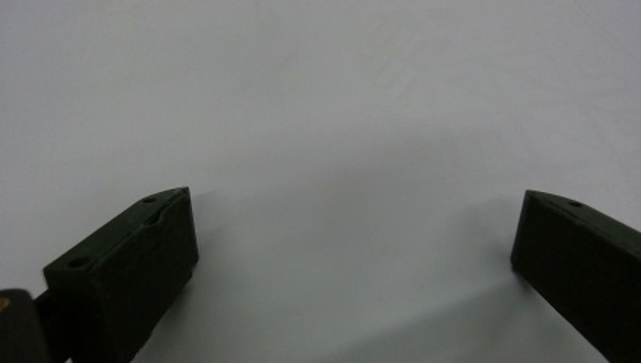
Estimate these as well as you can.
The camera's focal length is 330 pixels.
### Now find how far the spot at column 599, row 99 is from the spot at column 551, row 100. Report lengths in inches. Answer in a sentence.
The distance is about 0.8 in.

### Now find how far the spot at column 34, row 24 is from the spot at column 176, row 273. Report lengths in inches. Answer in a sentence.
The distance is about 6.3 in.

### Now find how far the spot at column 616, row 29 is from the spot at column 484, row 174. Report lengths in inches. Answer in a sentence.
The distance is about 4.2 in.

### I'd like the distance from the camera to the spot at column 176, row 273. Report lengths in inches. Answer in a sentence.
It's 3.2 in away.

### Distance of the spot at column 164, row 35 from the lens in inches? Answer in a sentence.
Its depth is about 6.0 in.

